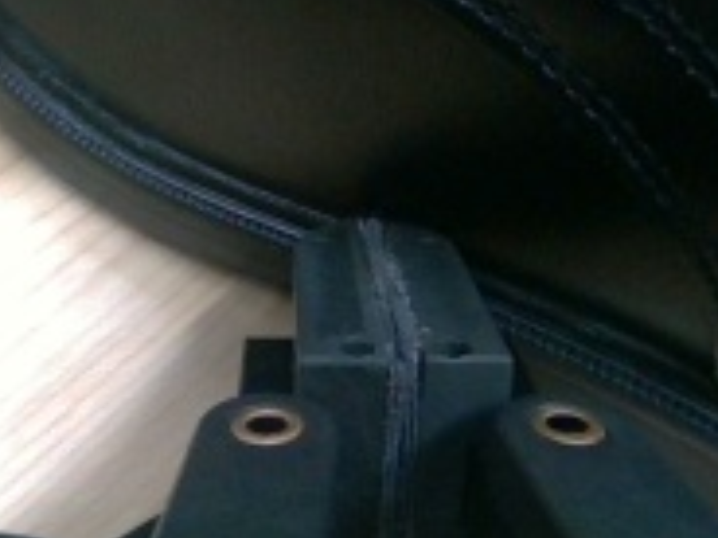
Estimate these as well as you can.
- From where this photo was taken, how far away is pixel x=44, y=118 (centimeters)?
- 11.1 centimeters
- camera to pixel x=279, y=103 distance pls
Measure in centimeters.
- 9.6 centimeters
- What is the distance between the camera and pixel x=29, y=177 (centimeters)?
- 12.2 centimeters
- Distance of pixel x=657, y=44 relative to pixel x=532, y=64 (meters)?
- 0.011 meters
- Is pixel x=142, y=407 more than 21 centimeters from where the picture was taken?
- No
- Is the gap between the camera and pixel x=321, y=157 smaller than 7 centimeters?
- No
